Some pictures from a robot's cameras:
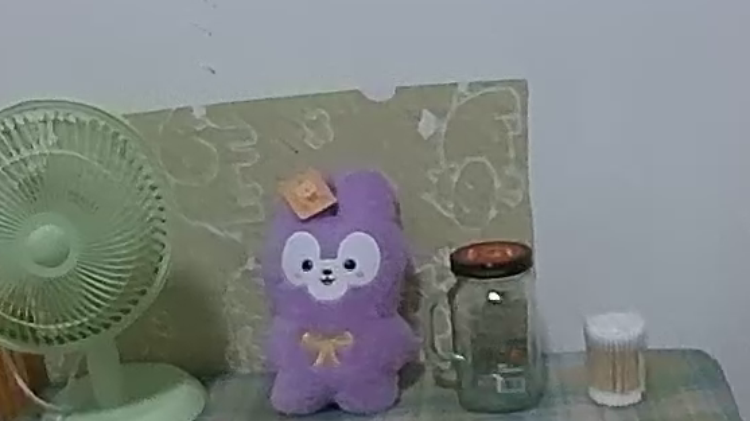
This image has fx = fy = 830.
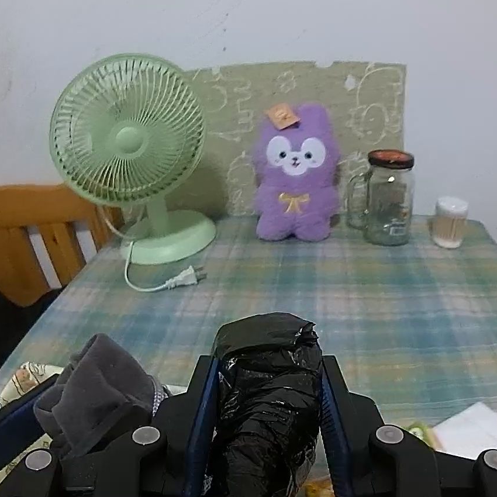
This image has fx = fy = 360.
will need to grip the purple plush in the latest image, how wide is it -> approximately 12.9 centimeters
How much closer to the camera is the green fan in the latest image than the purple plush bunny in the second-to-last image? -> 29.5 centimeters
